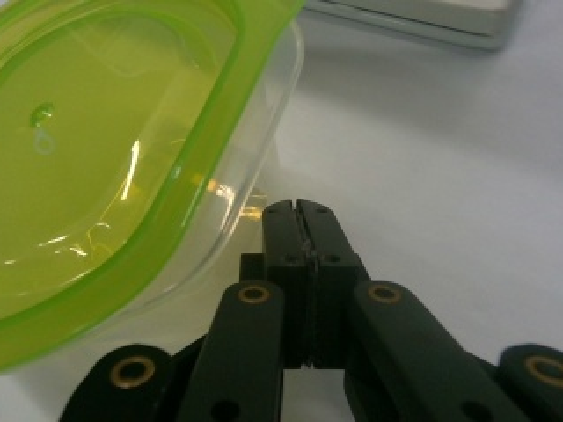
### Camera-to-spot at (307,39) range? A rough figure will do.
16 cm.

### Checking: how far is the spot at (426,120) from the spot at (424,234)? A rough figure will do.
My estimate is 4 cm.

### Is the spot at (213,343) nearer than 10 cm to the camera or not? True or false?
true

